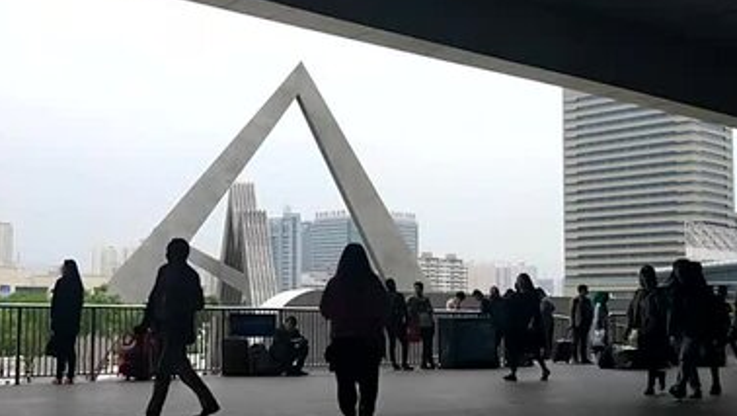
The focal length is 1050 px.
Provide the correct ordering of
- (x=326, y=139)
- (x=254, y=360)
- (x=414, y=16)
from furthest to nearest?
(x=326, y=139), (x=254, y=360), (x=414, y=16)

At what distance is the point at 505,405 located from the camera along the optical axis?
12.0 metres

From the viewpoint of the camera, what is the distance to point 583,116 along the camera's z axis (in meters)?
47.4

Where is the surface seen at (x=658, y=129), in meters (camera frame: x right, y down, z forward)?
(12.05, -3.25, 45.03)

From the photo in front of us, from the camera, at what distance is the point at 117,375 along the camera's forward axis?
16772 millimetres

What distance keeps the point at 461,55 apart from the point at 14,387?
787cm

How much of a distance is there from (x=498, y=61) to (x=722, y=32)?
4086mm

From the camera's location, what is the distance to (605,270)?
48476 millimetres

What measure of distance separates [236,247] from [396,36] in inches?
952

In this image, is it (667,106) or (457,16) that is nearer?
(457,16)

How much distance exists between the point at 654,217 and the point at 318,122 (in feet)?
72.2

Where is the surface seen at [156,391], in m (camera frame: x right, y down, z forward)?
(-1.90, 1.64, 9.28)

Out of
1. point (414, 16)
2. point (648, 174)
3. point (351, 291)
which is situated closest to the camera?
point (351, 291)

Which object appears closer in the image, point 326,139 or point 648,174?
point 326,139

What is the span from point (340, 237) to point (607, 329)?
1948 centimetres

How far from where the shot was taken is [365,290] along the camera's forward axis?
8.97 m

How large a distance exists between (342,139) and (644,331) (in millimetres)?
20268

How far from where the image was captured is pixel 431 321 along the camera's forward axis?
801 inches

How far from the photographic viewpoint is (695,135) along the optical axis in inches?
1696

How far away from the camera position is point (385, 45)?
50.0 feet

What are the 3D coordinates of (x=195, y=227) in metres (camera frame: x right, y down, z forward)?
(-5.13, 0.58, 30.95)

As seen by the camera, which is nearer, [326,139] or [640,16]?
[640,16]

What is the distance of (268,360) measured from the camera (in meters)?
17.8
